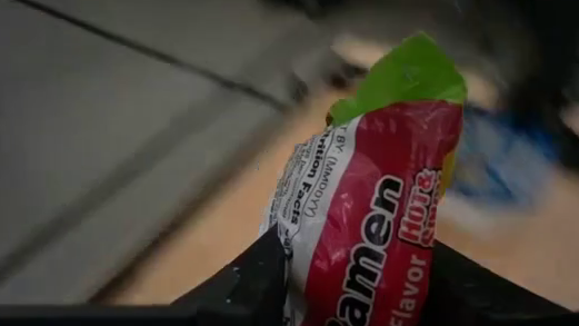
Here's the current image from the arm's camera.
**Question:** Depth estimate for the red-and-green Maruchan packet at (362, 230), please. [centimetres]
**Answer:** 7.5 cm

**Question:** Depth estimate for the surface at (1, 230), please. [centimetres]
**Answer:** 159.0 cm

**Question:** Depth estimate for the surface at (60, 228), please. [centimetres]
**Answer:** 158.3 cm

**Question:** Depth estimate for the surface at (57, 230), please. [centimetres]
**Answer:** 157.5 cm

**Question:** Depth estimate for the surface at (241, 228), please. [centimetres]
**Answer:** 51.1 cm

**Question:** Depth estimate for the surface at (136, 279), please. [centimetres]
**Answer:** 46.6 cm

